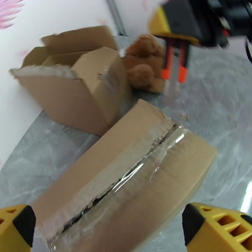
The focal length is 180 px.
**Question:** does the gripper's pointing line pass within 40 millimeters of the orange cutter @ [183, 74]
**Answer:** no

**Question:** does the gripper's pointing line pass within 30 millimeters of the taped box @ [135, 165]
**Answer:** no

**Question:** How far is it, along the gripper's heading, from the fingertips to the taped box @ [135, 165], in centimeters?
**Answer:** 9.8 centimeters along the approach axis.

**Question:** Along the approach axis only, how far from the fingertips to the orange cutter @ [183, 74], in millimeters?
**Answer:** 137 millimeters ahead.

